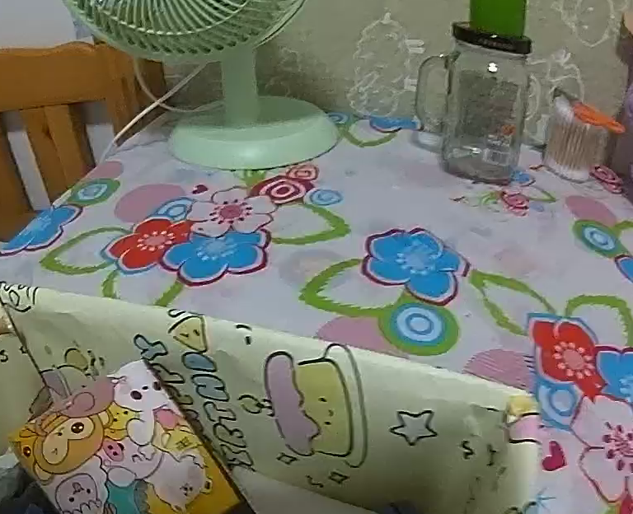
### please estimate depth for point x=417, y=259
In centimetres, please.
35 centimetres.

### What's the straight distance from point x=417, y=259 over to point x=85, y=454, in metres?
It's about 0.27 metres.

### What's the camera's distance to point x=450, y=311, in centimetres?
About 31 centimetres.

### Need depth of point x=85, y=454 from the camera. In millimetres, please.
That's 120 millimetres.

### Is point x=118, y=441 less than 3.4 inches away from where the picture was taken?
No.

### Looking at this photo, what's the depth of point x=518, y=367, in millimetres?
Approximately 274 millimetres.

